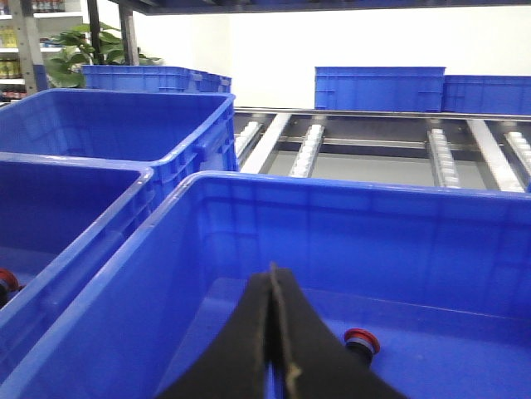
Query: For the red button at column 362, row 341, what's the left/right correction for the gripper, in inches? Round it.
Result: 4 to the right
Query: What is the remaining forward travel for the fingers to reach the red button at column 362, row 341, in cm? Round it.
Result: 25
